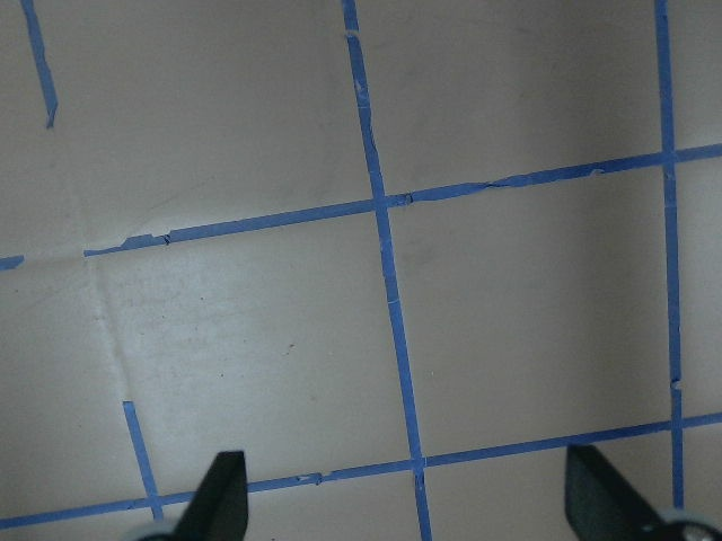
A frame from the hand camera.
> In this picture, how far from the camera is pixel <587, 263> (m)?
Approximately 0.444 metres
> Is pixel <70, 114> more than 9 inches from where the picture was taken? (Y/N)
Y
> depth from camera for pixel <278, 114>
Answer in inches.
Approximately 16.4 inches
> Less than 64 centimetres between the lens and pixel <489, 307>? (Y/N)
Y
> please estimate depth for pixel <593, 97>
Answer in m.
Approximately 0.417 metres
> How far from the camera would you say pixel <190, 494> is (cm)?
Approximately 48.3 centimetres
